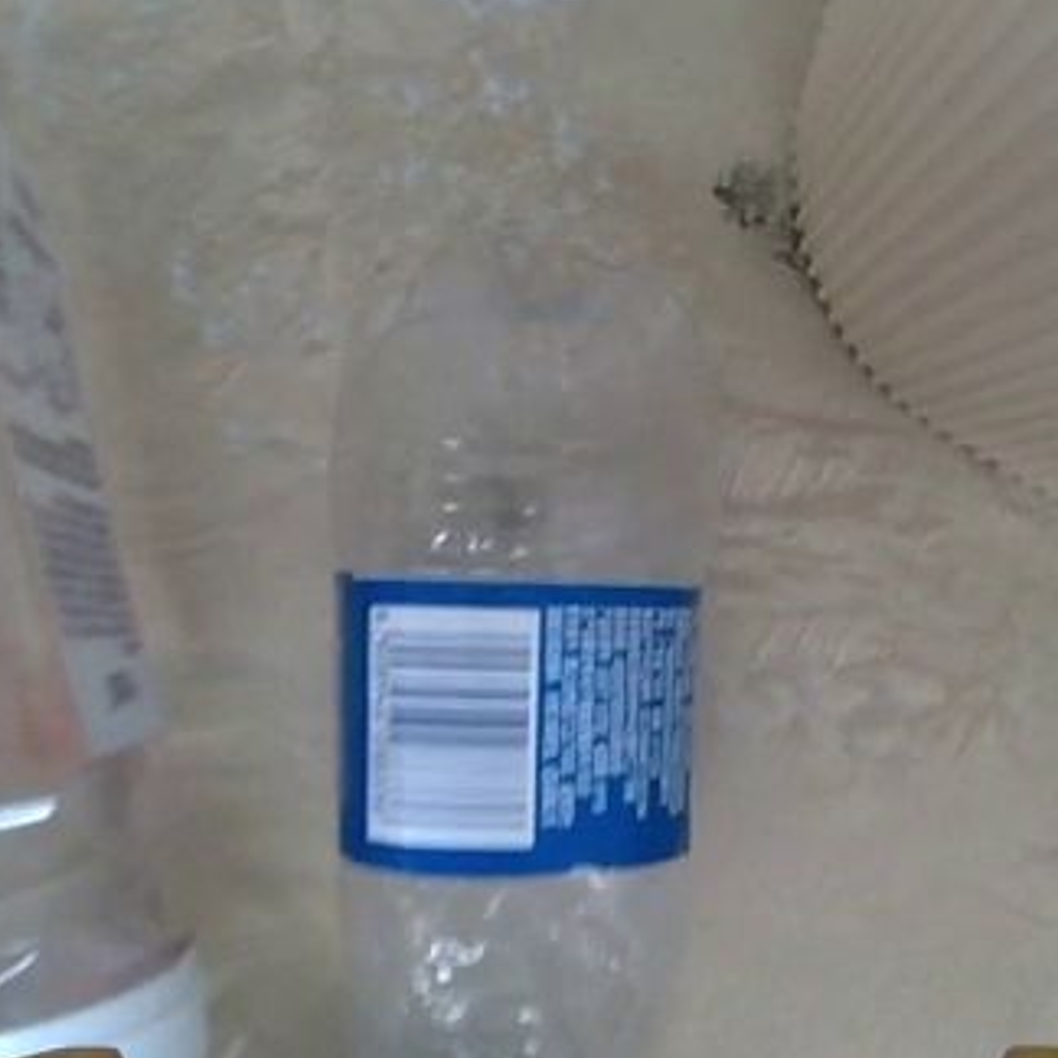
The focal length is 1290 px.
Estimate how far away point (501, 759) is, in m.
0.180
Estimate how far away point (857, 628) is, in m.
0.241
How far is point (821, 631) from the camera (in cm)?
24.1
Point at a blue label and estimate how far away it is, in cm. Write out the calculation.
Position in the image: (514, 710)
Endpoints: (345, 724), (691, 736)
Size in pixels = sqrt((691 - 345)**2 + (736 - 724)**2) = 346 px
Actual size ~ 5.2 cm
Depth = focal length * actual size / size in pixels = 1290 * 5.2 / 346 = 19.4 cm
